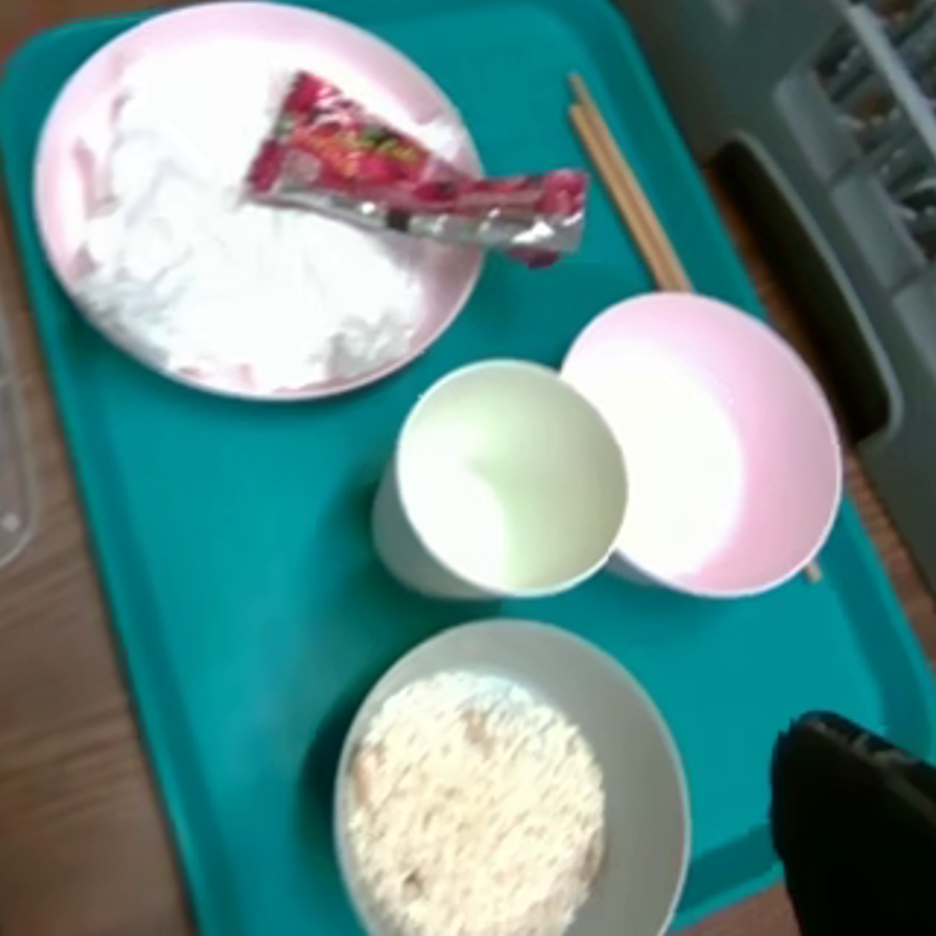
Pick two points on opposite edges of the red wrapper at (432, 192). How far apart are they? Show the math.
True span ≈ 13.1 cm
Edge pixels: (270, 132), (574, 245)
Span in pixels = √((574 − 270)² + (245 − 132)²) = 324 px
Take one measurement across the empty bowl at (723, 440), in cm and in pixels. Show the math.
True span ≈ 11.9 cm
Edge pixels: (672, 293), (748, 594)
Span in pixels = √((748 − 672)² + (594 − 293)²) = 310 px
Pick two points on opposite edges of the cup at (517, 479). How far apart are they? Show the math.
True span ≈ 8.0 cm
Edge pixels: (381, 479), (624, 479)
Span in pixels = 624 − 381 = 243 px
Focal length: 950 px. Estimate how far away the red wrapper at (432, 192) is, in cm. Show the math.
Distance from the camera = focal length × true span / span in pixels = 950 × 13.1 / 324 = 38.4 cm
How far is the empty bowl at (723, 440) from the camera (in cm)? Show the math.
Distance from the camera = focal length × true span / span in pixels = 950 × 11.9 / 310 = 36.5 cm
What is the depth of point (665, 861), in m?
0.32
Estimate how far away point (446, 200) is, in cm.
37.9
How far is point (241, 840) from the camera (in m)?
0.33
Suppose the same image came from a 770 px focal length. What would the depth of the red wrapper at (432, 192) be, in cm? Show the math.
Distance from the camera = focal length × true span / span in pixels = 770 × 13.1 / 324 = 31.1 cm
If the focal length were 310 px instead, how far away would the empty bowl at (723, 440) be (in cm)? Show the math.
Distance from the camera = focal length × true span / span in pixels = 310 × 11.9 / 310 = 11.9 cm
